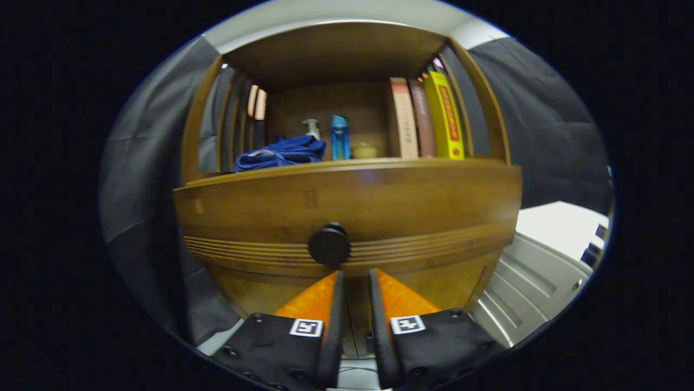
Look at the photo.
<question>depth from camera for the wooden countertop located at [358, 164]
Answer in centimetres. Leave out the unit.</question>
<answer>20.5</answer>
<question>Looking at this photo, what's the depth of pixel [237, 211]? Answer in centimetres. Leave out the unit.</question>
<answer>21.0</answer>
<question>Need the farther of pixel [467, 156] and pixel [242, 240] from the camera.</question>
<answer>pixel [467, 156]</answer>
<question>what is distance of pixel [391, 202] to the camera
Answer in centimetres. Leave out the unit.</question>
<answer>21.0</answer>
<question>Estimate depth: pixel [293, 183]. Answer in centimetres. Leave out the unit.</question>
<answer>20.3</answer>
